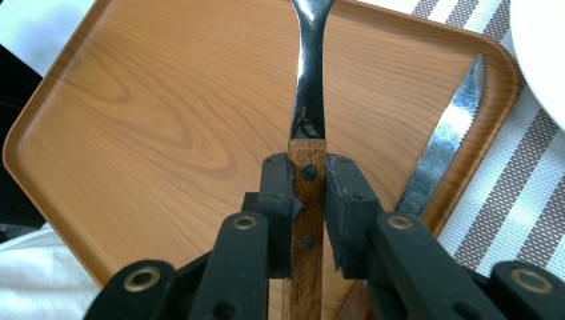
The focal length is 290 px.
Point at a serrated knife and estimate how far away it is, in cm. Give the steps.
Location: (444, 142)
Edge pixels: (435, 131), (458, 143)
Apparent size = sqrt((458 - 435)**2 + (143 - 131)**2) = 26 px
True size ~ 1.4 cm
Depth = focal length * true size / apparent size = 290 * 1.4 / 26 = 15.6 cm
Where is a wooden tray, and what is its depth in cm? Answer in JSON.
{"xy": [152, 112], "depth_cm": 24.8}
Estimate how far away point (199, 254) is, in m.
0.198
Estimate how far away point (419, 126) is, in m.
0.171
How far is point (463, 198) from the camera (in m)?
0.156
